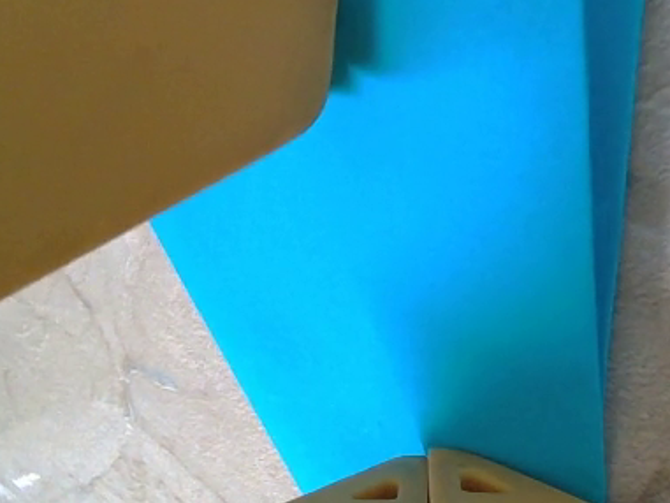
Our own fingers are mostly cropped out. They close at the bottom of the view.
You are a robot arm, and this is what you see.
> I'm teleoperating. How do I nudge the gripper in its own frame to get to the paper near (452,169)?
2 millimetres to the right, 46 millimetres up, 2 millimetres back
